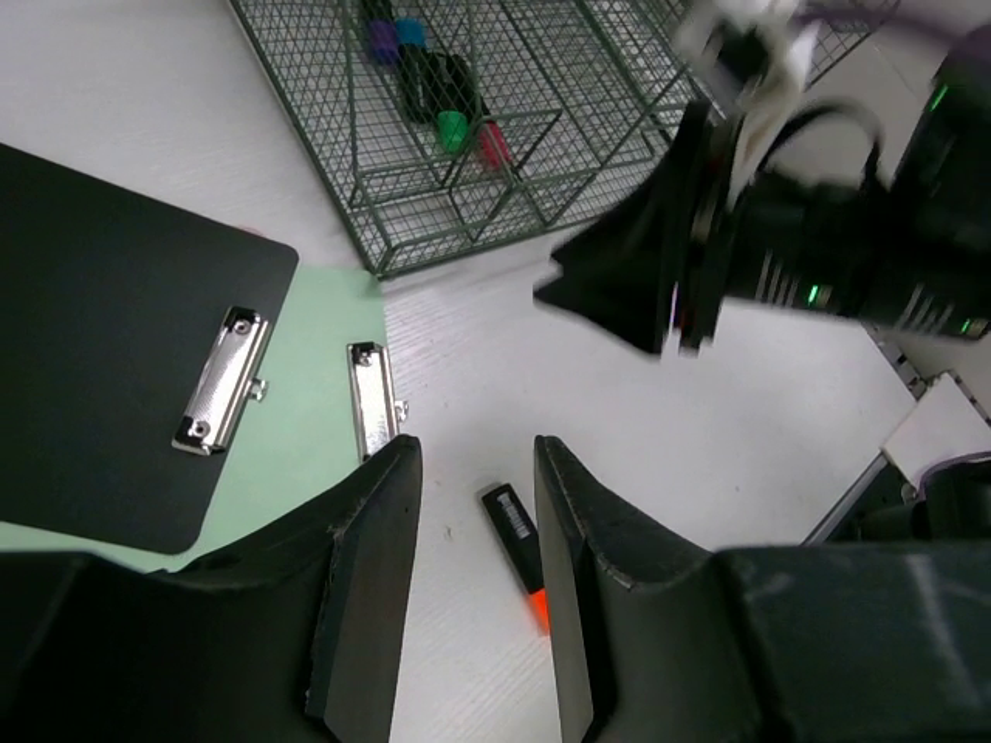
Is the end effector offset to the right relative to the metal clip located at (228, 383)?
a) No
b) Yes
b)
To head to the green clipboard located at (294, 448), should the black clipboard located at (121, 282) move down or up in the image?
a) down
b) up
a)
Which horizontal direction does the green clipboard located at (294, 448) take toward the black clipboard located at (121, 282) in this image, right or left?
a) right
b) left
b)
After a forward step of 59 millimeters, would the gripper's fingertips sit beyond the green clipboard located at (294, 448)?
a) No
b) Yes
a)
